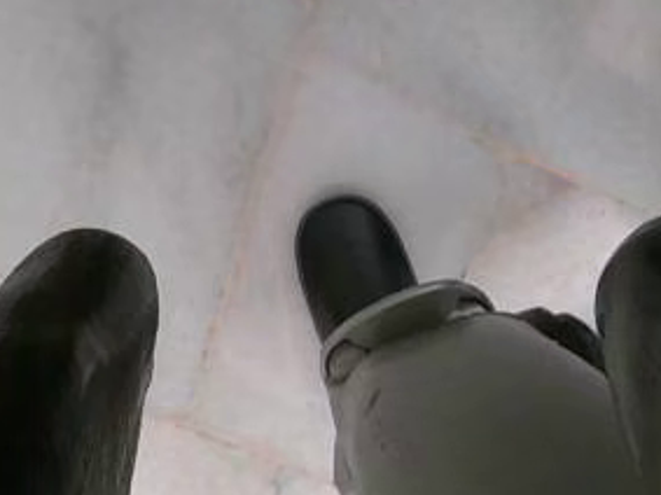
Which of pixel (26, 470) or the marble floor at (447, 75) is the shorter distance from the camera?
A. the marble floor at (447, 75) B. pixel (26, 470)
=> B
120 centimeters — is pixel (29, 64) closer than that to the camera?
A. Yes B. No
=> A
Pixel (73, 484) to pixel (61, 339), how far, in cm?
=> 1.3 centimeters.
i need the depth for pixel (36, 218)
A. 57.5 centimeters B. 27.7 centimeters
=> A
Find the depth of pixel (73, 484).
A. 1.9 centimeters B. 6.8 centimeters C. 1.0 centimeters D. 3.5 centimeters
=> B
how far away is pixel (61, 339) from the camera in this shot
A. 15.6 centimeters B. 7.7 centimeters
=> B
